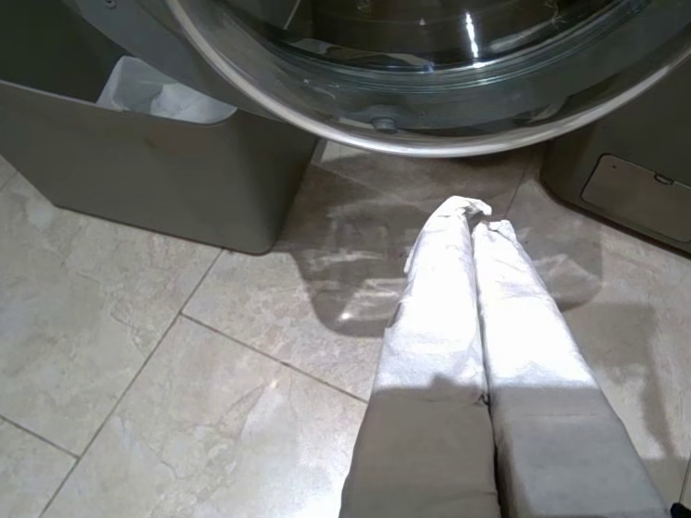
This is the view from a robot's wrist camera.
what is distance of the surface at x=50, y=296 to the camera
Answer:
Maybe 33.7 inches.
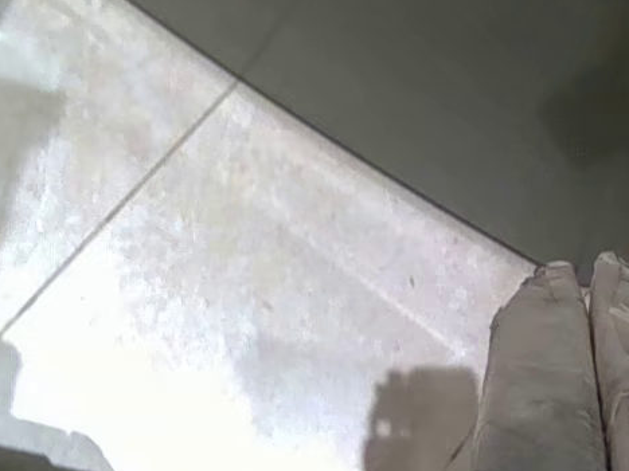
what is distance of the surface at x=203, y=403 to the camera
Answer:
Maybe 28.0 inches.
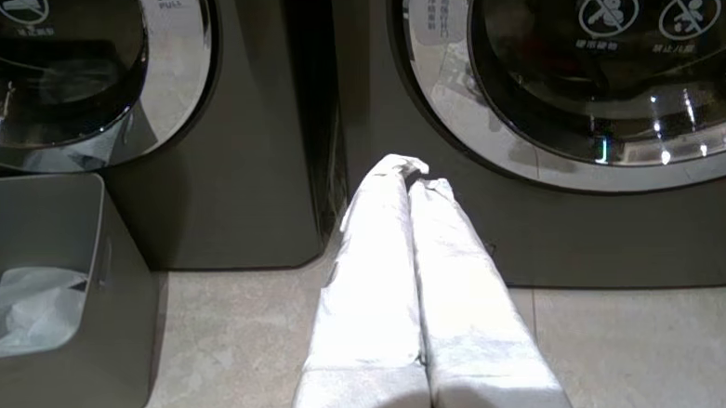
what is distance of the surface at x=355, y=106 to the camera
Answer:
Maybe 29.0 inches.
